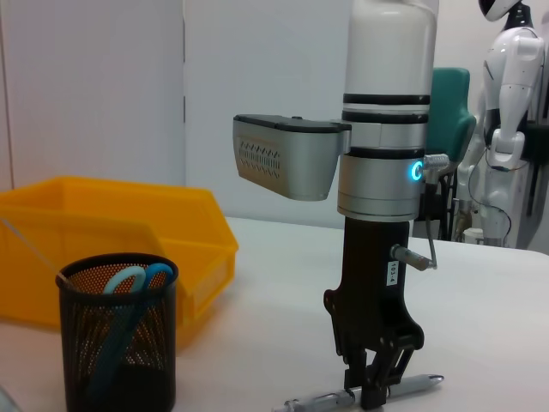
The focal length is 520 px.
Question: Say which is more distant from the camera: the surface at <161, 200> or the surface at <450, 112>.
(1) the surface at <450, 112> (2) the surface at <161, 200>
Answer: 1

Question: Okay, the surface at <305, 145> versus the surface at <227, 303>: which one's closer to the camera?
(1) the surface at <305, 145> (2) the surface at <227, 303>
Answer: 1

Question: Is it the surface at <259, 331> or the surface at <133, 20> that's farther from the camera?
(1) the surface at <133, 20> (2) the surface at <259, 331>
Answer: 1

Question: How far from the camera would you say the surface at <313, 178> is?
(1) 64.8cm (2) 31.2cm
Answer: 2

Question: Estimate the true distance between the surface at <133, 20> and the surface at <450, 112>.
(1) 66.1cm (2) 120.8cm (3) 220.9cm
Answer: 2

